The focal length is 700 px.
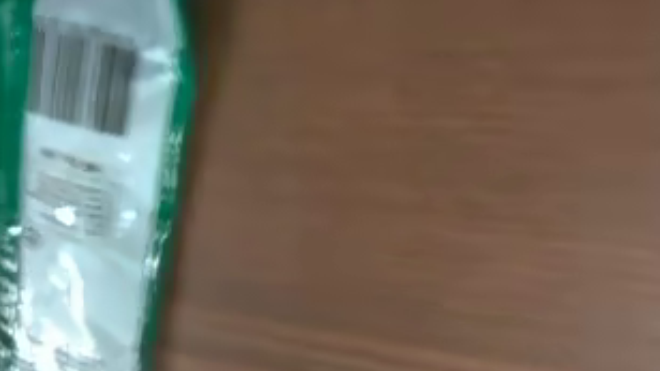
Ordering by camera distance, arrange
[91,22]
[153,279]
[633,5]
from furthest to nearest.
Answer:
[153,279], [91,22], [633,5]

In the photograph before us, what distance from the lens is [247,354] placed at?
23.0 centimetres

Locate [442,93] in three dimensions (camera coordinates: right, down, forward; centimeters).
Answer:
(3.0, -2.5, 19.9)

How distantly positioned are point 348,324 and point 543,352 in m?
0.056

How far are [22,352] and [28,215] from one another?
0.055 metres

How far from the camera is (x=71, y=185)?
219 mm

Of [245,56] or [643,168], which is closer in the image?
[643,168]

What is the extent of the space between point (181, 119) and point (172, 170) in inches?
0.67

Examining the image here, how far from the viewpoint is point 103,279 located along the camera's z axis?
227 mm

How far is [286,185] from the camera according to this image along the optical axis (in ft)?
0.709

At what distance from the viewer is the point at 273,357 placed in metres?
0.228

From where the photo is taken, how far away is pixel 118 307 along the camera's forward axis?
9.00 inches

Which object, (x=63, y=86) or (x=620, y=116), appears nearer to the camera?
(x=620, y=116)

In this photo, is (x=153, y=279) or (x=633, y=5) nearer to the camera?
(x=633, y=5)

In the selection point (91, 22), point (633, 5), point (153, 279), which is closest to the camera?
point (633, 5)

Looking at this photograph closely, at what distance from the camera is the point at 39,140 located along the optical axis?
0.719 feet

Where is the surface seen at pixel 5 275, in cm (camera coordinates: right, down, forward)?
(-11.7, 3.2, 23.6)

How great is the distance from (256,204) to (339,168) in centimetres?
3.0

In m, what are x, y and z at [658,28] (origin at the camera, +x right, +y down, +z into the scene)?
(0.079, -0.038, 0.183)

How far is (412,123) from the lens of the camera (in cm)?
20.3

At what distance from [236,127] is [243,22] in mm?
32

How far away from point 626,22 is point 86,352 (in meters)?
0.194

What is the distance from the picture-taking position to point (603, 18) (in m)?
0.186
